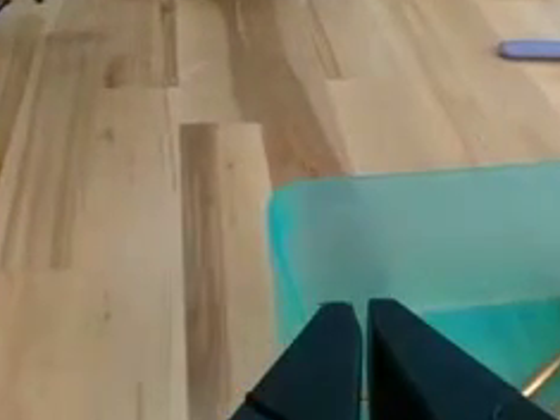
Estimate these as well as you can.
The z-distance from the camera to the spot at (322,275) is 30.0 centimeters.
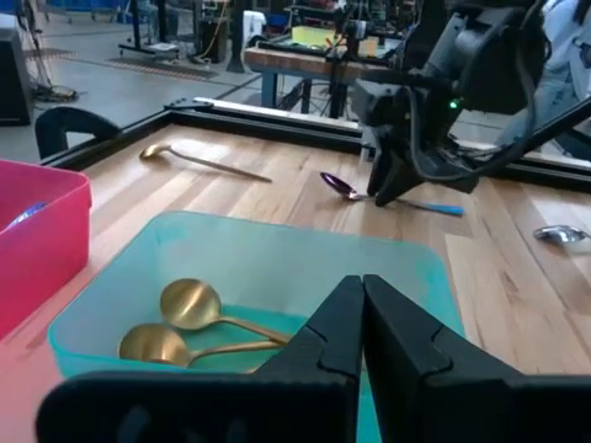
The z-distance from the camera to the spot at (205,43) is 545.2 centimeters.
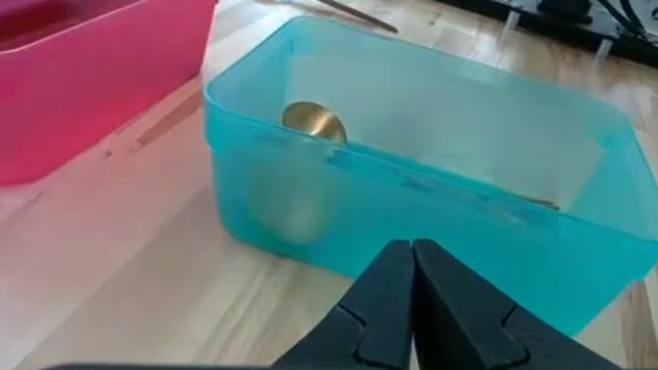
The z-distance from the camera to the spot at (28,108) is 22.3 centimeters.
